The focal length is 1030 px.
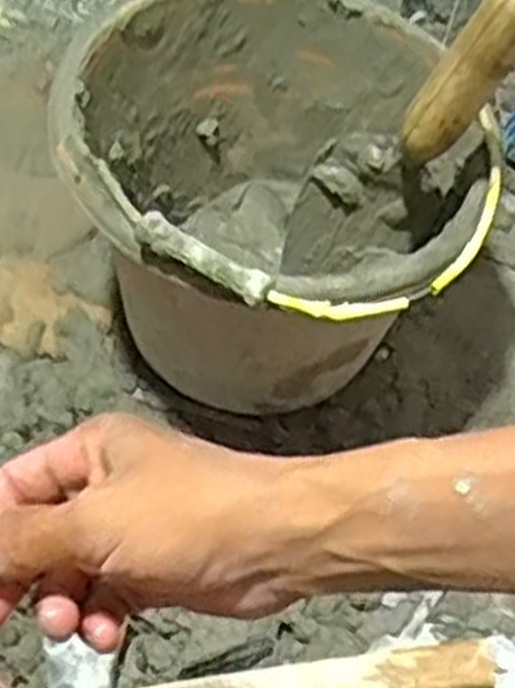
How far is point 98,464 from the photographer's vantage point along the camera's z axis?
1.258 ft

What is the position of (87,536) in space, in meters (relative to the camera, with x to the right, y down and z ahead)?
(-0.058, 0.066, 0.351)

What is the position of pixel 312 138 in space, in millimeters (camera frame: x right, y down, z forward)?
(42, -156, 812)

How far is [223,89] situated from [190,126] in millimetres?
39

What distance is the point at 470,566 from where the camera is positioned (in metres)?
0.353

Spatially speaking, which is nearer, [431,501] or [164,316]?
[431,501]

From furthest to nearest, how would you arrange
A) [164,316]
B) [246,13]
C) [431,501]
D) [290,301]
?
1. [246,13]
2. [164,316]
3. [290,301]
4. [431,501]

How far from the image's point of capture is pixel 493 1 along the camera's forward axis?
1.793 ft

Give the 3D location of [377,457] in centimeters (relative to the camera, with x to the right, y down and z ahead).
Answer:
(4.2, 3.9, 35.7)

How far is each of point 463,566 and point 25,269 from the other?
540 mm

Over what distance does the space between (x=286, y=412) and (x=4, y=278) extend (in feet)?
0.788

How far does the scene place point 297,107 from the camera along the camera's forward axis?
0.798 m

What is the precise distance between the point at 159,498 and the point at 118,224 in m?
0.264

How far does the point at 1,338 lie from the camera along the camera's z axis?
2.588 ft

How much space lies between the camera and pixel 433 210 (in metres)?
0.704

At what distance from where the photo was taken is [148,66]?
74.7cm

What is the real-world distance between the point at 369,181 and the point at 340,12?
13.1 cm

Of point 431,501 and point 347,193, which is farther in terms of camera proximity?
point 347,193

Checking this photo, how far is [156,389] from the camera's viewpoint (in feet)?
2.540

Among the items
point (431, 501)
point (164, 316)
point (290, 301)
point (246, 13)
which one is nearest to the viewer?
point (431, 501)

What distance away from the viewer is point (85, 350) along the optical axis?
30.58 inches

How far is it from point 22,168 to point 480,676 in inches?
22.11

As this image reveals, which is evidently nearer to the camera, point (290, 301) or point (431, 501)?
point (431, 501)
